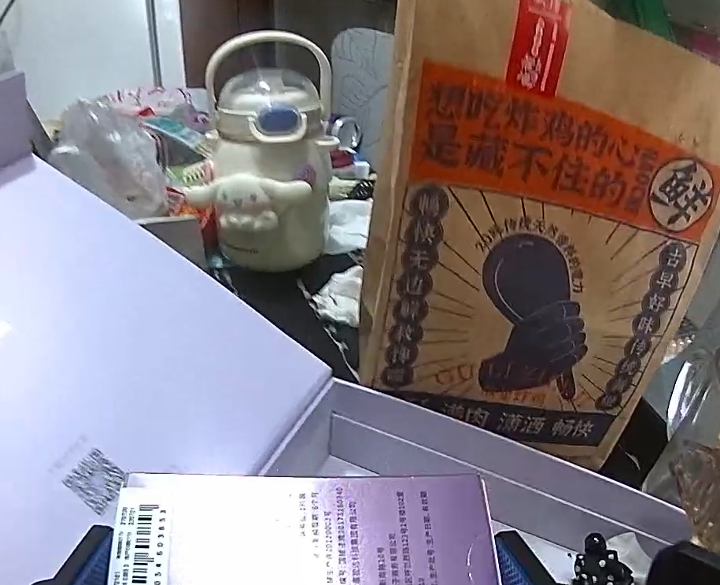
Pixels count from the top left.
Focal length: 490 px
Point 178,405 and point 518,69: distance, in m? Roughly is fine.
0.18 m.
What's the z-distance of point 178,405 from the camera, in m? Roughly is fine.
0.17 m.
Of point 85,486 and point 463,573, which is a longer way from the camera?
Point 85,486.
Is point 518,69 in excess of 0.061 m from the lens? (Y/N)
Y.
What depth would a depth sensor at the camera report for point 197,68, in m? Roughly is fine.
3.21 m.
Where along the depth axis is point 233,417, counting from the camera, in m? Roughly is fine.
0.18 m.
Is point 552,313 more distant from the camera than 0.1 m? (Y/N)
Y.
